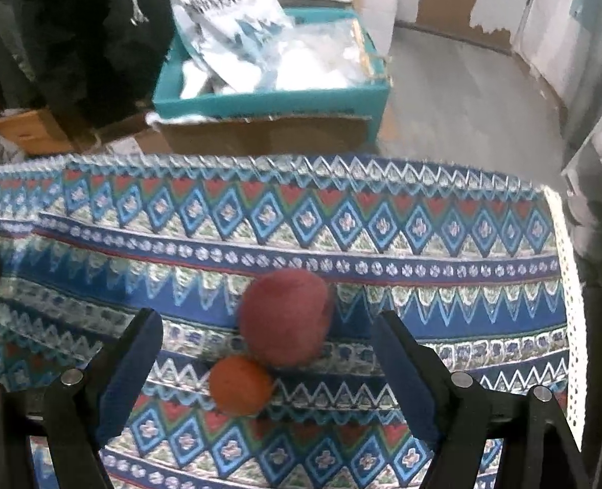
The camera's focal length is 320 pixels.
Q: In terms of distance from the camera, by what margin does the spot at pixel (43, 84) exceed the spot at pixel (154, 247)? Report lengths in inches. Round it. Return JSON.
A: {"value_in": 4}
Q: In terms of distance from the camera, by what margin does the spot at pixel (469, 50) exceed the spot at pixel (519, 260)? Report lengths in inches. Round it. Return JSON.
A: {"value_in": 35}
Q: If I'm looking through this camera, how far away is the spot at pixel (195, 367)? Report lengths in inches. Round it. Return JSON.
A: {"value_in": 9}
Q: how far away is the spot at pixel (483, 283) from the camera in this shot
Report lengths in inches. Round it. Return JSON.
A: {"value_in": 10}
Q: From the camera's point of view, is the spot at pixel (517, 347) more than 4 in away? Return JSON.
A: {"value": true}
